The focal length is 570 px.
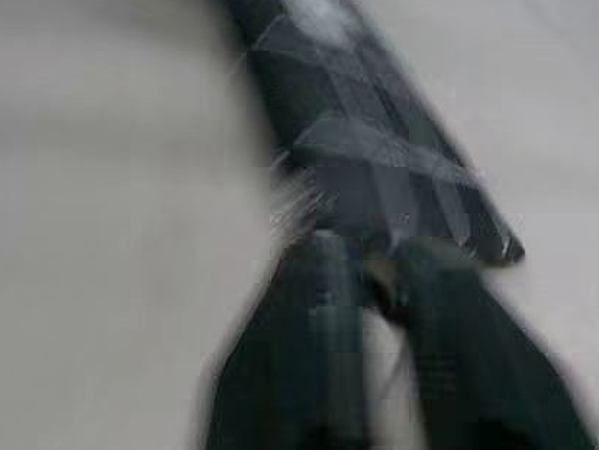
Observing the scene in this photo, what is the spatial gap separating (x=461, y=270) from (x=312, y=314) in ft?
0.076

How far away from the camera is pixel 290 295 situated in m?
0.074

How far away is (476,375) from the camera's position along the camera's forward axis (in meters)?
0.066

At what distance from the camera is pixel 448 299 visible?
0.242 feet

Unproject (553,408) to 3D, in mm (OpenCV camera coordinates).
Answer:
(28, 20, 63)

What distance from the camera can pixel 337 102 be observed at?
189 millimetres

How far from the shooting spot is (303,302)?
73 mm

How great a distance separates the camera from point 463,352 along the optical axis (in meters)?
0.068

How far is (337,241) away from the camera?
0.277 feet

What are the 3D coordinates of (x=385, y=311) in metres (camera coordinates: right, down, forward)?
(0.012, 0.012, 0.081)

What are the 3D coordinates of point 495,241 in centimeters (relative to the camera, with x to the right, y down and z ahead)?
(7.3, 0.6, 21.1)

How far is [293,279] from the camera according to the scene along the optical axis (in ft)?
0.254

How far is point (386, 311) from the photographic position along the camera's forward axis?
0.266 feet
